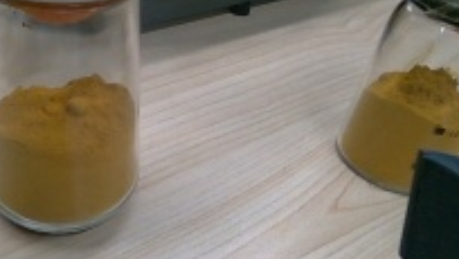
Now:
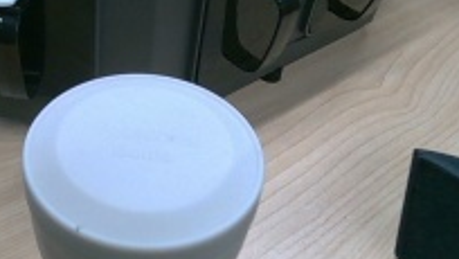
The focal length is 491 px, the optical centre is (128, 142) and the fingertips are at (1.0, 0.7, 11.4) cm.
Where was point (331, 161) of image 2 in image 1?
[287, 70]
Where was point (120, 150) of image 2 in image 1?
out of view
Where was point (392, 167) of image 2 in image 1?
[345, 79]
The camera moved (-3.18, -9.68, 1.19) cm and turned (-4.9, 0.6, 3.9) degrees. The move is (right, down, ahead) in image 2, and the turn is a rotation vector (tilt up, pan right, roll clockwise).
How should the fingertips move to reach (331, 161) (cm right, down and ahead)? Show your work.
Same point in image 1: (287, 70)
Lens distortion: small
Corrected for the turn = (287, 70) rotated by (4.9, -0.6, -3.9) degrees = (277, 16)
Parallax in y = 16 - 161 = -145 px
Pixels from centre = 16 - 142 = -126 px
Depth = (focal length * move down - pixels from centre * move ahead) / parallax = (491 * (-9.68) - (-126) * 1.19) / (-145) = (-4752.88 - (-149.94)) / (-145) = -4602.94 / (-145) = 31.7 cm
Right of the camera = (x - centre x) * depth / focal length = (331 - 128) * 31.7 / 491 = 13.1 cm
Down from the camera = (y - centre y) * depth / focal length = (161 - 142) * 31.7 / 491 = 1.2 cm
Offset = (right, down, depth) - fingertips = (13.1, 1.2, 31.7) - (1.0, 0.7, 11.4) = (12.1, 0.5, 20.3) cm
Would closing now pinch that exact spot? no
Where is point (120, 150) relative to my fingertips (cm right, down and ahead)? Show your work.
Same point in image 1: out of view, so can't triangulate
Estimated depth ≈ 12.0 cm
Right of the camera = (x - centre x) * depth / focal length = (120 - 128) * 12.0 / 491 = -0.2 cm
Down from the camera = (y - centre y) * depth / focal length = (150 - 142) * 12.0 / 491 = 0.2 cm
Offset = (right, down, depth) - fingertips = (-0.2, 0.2, 12.0) - (1.0, 0.7, 11.4) = (-1.2, -0.5, 0.6) cm
Would closing now pinch that exact spot? maybe
